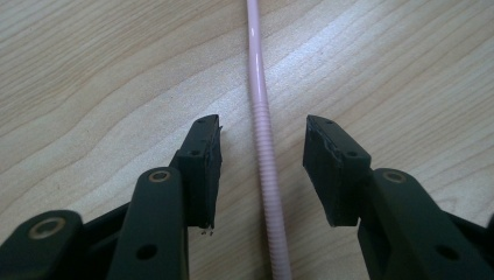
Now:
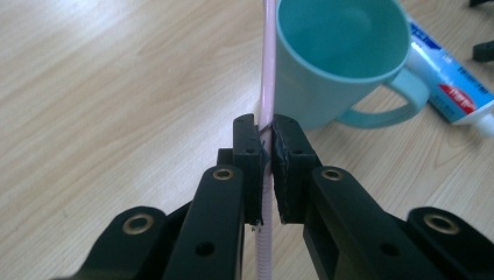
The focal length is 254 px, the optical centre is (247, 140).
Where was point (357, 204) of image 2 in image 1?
on the gripper
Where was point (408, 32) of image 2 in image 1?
out of view
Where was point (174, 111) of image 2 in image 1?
out of view
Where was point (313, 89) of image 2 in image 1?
out of view
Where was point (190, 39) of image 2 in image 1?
out of view
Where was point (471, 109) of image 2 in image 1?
out of view
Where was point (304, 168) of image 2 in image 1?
on the gripper
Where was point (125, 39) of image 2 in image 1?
out of view
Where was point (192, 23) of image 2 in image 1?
out of view
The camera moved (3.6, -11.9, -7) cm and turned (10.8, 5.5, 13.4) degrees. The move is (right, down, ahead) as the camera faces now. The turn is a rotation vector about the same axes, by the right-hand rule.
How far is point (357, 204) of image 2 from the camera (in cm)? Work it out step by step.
Same point in image 1: it moves with the camera, so can't triangulate
Depth by eye ~ 6.4 cm
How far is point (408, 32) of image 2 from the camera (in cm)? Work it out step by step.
Same point in image 1: out of view, so can't triangulate
Depth by eye ~ 16.0 cm
